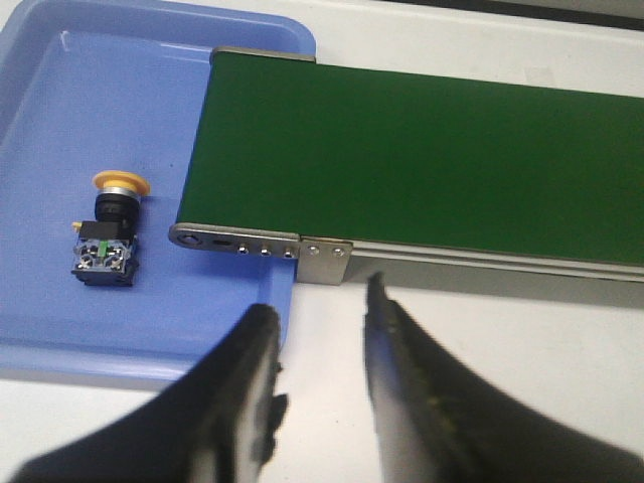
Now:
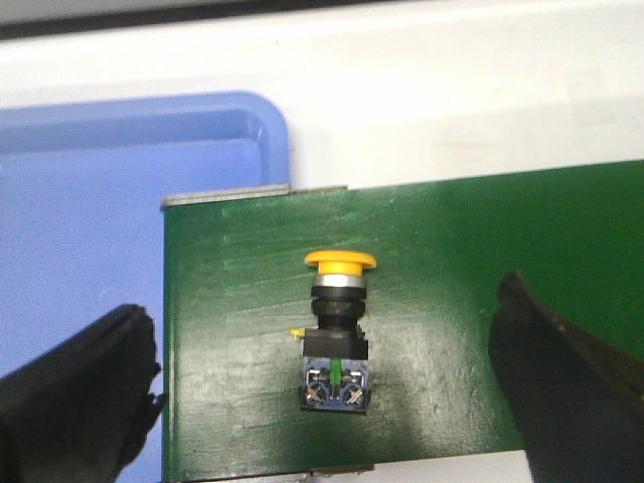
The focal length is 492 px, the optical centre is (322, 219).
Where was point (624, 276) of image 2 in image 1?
[552, 158]
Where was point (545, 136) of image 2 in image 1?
hidden
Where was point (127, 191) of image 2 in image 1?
[173, 71]
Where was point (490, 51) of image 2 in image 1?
[471, 44]
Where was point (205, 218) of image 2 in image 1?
[245, 66]
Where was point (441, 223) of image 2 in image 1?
[422, 102]
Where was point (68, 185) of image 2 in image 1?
[126, 58]
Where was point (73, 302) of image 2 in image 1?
[109, 136]
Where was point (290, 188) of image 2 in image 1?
[313, 61]
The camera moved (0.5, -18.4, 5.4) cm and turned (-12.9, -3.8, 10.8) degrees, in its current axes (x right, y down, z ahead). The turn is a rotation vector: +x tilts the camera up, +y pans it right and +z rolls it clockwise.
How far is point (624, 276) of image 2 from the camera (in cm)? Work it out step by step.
Match in image 1: (552, 158)
Lens distortion: small
With the camera's turn undone = (552, 158) rotated by (12.9, 3.8, -10.8) degrees = (582, -15)
Shift in y = -15 - 276 = -291 px
Pixels from centre = -15 - 219 = -234 px
Depth = (focal length · move down - pixels from centre · move ahead) / shift = (492 · (-18.4) - (-234) · 5.4) / (-291) = (-9052.8 - (-1263.6)) / (-291) = -7789.2 / (-291) = 26.8 cm
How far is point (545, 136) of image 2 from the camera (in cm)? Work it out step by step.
Match in image 1: hidden, so can't triangulate
Depth ≈ 37.0 cm
